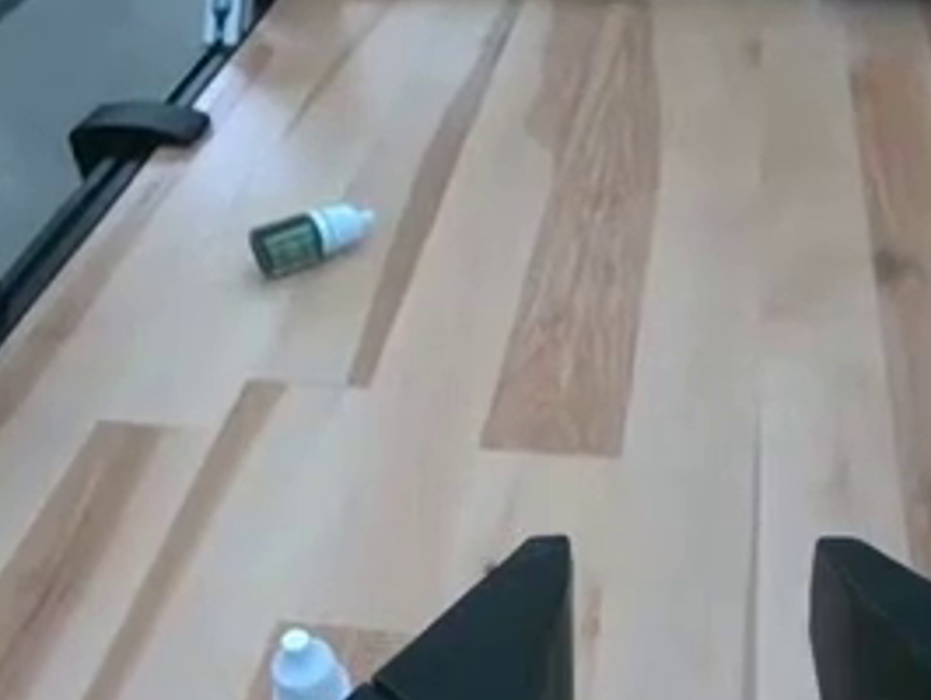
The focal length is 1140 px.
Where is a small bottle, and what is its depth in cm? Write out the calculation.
Position in the image: (313, 236)
Opposite edges: (258, 256), (371, 219)
Span in the image = sqrt((371 - 258)^2 + (256 - 219)^2) = 119 px
Real span ≈ 4.8 cm
Depth = focal length * real span / span in the image = 1140 * 4.8 / 119 = 46.0 cm
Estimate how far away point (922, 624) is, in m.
0.085
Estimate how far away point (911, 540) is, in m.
0.338
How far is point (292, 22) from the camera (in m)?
0.632
